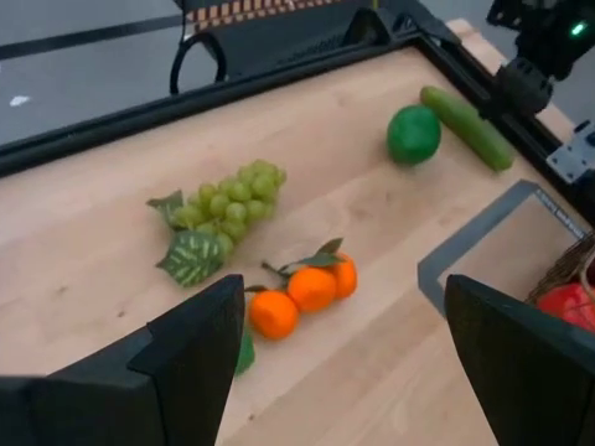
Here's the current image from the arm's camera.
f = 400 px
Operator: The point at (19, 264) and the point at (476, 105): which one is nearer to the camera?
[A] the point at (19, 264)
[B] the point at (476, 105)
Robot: A
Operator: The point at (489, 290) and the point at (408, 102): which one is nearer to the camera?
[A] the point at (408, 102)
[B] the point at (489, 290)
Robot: B
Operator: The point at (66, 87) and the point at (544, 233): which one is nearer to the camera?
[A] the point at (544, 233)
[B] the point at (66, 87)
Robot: A
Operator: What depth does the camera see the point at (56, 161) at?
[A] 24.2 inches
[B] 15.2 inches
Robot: B
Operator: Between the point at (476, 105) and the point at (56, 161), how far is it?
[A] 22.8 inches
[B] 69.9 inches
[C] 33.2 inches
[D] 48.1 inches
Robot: A
